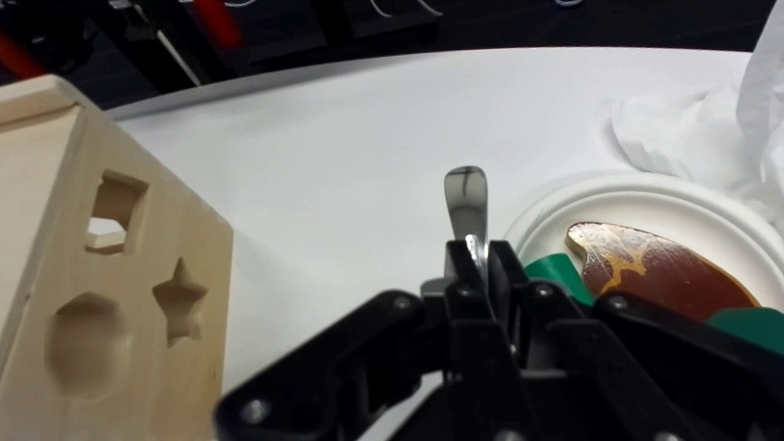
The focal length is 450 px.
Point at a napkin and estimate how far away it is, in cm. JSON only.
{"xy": [703, 136], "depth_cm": 26.2}
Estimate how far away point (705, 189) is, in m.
0.239
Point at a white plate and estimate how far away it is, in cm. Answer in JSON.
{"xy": [652, 203], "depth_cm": 24.6}
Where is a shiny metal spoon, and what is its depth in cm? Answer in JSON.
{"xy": [463, 179], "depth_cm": 18.8}
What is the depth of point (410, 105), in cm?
32.7
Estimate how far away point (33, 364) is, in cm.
15.0
